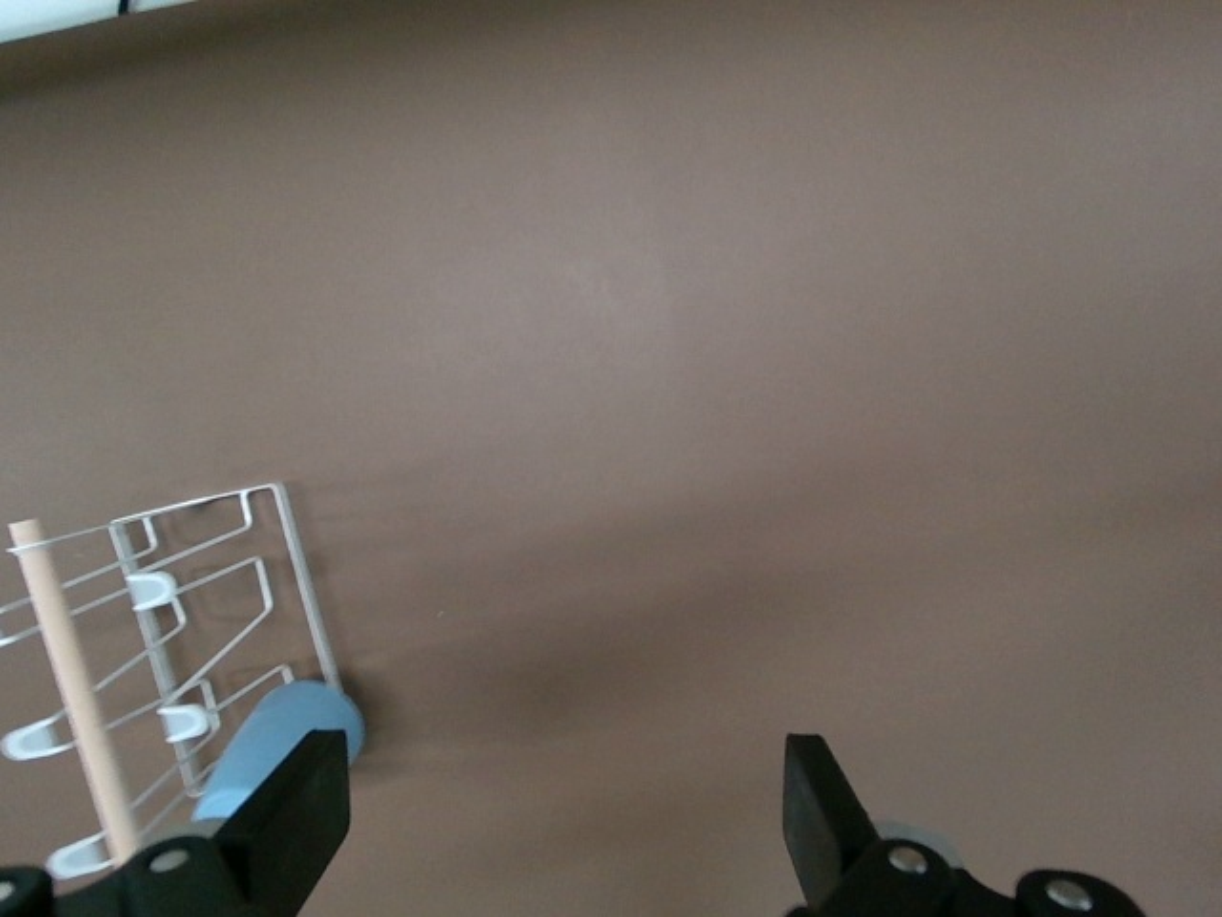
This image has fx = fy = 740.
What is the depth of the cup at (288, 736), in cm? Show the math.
Actual size ≈ 10.3 cm
Edge pixels: (213, 770), (356, 706)
Size in pixels = sqrt((356 - 213)^2 + (770 - 706)^2) = 157 px
Depth = focal length * actual size / size in pixels = 740 * 10.3 / 157 = 48.5 cm
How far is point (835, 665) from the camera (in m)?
0.576
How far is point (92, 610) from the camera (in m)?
0.570
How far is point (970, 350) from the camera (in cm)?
54.9
